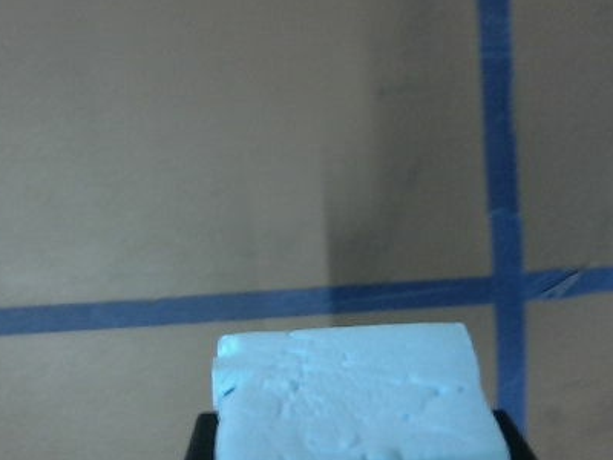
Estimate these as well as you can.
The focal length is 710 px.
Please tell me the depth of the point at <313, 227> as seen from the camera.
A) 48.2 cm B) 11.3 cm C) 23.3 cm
C
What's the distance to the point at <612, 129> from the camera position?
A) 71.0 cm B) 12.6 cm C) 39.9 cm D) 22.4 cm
D
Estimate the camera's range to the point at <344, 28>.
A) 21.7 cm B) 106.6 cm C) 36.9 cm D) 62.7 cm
A
